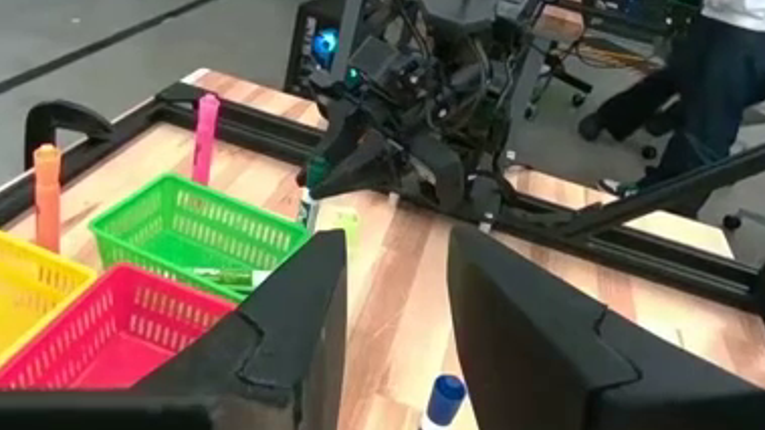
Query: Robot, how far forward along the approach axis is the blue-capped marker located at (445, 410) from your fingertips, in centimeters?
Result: 18.7 cm
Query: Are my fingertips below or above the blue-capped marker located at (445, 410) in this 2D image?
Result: above
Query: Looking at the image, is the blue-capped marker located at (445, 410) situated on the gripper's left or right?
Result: right
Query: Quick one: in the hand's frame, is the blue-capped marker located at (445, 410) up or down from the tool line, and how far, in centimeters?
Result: 19.9 cm down
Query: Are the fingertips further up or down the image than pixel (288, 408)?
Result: up
